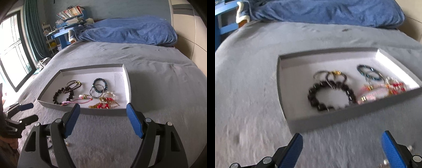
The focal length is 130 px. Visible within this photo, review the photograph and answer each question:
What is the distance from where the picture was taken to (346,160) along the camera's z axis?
132 mm

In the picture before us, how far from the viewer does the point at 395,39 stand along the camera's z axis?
2.065 feet

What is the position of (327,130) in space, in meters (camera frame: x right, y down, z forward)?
(0.012, 0.065, 0.170)

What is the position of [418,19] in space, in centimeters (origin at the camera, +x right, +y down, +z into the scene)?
(119.2, -90.7, 108.1)

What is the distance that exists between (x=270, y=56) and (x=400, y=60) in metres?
0.442

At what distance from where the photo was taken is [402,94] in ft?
0.619

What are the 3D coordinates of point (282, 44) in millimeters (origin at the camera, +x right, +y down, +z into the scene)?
(-139, -150, 445)

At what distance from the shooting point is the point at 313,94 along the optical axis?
0.702 ft

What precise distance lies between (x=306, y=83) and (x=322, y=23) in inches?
30.03

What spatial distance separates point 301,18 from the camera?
2.764ft

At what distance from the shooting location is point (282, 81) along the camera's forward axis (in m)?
0.249

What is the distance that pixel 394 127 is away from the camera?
0.551ft

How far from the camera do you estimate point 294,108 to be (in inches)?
7.86

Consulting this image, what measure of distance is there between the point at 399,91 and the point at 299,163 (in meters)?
0.238

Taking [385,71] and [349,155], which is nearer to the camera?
[349,155]

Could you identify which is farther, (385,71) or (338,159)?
(385,71)

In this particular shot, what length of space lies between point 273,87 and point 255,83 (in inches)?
2.03

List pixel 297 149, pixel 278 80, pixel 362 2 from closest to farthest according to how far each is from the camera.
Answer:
pixel 297 149, pixel 278 80, pixel 362 2

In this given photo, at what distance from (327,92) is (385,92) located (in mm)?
122

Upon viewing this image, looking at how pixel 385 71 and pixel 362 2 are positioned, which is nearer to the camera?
pixel 385 71

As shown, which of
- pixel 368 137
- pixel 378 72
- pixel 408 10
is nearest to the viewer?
pixel 368 137

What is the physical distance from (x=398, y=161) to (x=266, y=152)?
0.153m

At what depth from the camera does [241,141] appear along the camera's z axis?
0.151 m
